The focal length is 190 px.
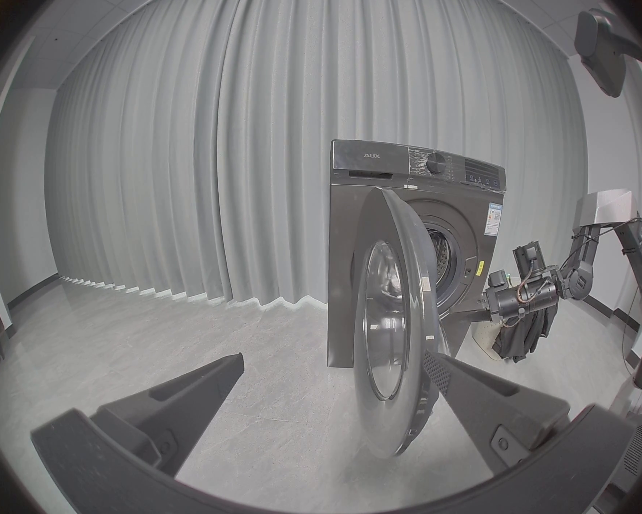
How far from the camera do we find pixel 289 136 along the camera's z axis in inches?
35.13

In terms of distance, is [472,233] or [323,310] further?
[323,310]

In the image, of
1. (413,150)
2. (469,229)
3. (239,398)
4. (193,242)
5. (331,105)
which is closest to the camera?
(413,150)

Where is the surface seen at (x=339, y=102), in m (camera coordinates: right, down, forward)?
(0.093, -0.851, 0.863)

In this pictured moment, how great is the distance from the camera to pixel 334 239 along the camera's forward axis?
54.4 cm

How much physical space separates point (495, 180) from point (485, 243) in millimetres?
213

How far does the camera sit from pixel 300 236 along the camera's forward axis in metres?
1.103

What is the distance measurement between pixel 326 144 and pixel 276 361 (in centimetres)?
108.6

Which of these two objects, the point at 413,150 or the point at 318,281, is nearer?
the point at 413,150

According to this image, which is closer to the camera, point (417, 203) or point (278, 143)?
point (417, 203)

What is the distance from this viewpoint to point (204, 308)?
1.121 meters

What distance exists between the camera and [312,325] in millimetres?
1015

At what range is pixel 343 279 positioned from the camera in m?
0.575

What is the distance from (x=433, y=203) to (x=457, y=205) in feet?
0.269

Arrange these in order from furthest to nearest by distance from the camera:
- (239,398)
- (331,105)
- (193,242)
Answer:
1. (193,242)
2. (331,105)
3. (239,398)

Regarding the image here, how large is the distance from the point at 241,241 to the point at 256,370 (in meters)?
0.733

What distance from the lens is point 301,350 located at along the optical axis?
0.828m

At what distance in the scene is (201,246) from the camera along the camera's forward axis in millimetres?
1071

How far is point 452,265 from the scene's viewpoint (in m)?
0.549

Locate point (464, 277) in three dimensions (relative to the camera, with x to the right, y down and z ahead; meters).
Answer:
(0.497, 0.068, 0.550)

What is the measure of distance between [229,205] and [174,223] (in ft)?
1.387

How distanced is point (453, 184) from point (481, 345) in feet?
2.776

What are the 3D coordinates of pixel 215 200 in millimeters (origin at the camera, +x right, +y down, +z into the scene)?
(-599, -319, 976)
